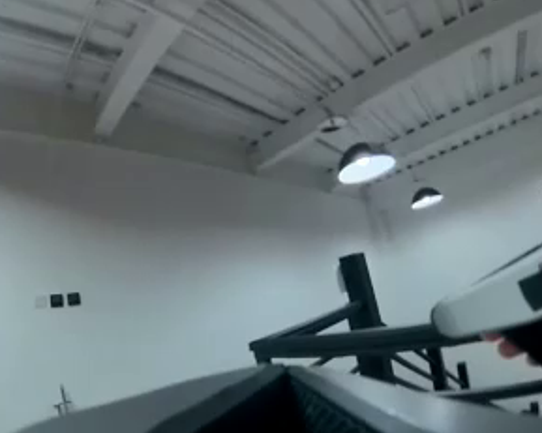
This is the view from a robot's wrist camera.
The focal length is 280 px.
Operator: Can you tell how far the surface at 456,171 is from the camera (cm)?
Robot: 441.5 cm
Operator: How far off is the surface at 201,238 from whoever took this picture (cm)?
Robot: 249.4 cm
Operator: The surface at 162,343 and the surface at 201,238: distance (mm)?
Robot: 966 mm
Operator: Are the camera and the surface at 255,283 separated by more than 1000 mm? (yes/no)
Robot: yes
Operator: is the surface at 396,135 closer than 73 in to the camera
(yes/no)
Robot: no
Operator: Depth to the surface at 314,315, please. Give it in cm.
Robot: 328.7 cm
